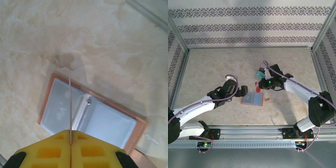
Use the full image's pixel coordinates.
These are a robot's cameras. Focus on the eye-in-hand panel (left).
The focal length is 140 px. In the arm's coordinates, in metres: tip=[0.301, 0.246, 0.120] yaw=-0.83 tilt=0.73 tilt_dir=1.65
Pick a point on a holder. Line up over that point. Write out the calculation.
Holder: pixel (91, 115)
Going straight down, the gripper lands at: (116, 111)
Offset right in the picture ~ -0.035 m
Offset up in the picture ~ -0.010 m
Picture right, in the arm's axes = (cos(yaw), sin(yaw)) = (cos(-0.83), sin(-0.83)) = (0.675, -0.738)
Picture up, in the arm's axes = (-sin(yaw), cos(yaw)) = (0.738, 0.675)
Move = offset right * picture right + offset up * picture up = -0.035 * (0.675, -0.738) + (-0.010) * (0.738, 0.675) = (-0.031, 0.019) m
Target = tip + move = (0.301, 0.246) + (-0.031, 0.019) = (0.270, 0.265) m
Length of the move = sqrt((-0.031)**2 + 0.019**2) = 0.036 m
Already lined up (within 0.02 m)? 0.036 >= 0.02, so no
